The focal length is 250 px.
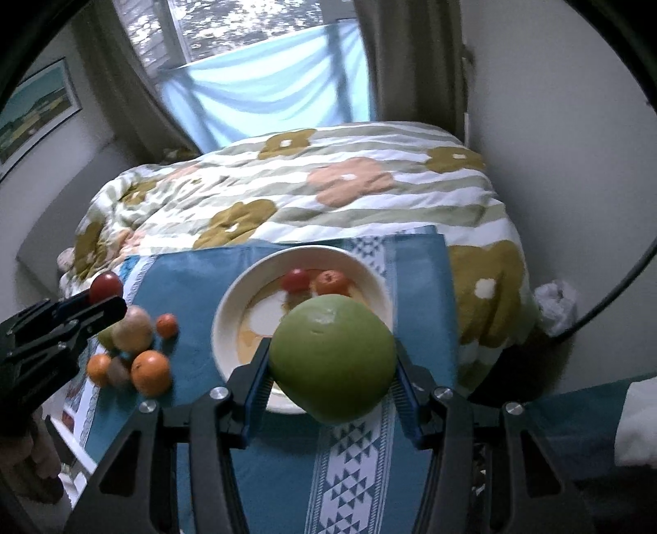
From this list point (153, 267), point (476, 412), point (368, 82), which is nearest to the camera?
point (476, 412)

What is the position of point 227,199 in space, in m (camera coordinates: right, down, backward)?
(-0.381, -0.261, -0.883)

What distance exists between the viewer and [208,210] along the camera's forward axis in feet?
2.849

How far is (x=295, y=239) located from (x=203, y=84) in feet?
4.499

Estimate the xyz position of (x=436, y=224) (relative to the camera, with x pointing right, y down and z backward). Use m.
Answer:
(0.277, -0.111, -0.598)

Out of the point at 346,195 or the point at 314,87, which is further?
the point at 314,87

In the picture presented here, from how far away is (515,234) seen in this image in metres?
0.520

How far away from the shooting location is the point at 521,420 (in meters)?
0.051

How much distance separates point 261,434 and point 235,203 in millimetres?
780

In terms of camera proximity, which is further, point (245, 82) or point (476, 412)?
point (245, 82)

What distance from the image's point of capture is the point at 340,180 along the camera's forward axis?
2.607 feet

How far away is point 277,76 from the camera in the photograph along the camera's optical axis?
1143 mm

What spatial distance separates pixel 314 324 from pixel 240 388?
36mm

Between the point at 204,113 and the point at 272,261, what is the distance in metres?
1.591

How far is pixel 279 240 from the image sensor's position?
0.670 m

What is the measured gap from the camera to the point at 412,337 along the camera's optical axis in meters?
0.250

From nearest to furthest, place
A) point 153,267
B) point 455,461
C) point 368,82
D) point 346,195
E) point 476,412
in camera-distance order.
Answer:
1. point 455,461
2. point 476,412
3. point 153,267
4. point 346,195
5. point 368,82

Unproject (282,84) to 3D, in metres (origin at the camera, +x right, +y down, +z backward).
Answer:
(-0.266, -1.078, -1.182)

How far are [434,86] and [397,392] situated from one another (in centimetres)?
142.2

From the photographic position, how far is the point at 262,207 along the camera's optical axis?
2.536 feet

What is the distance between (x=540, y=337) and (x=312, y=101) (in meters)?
1.564

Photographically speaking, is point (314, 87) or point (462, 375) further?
point (314, 87)

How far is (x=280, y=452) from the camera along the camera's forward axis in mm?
198
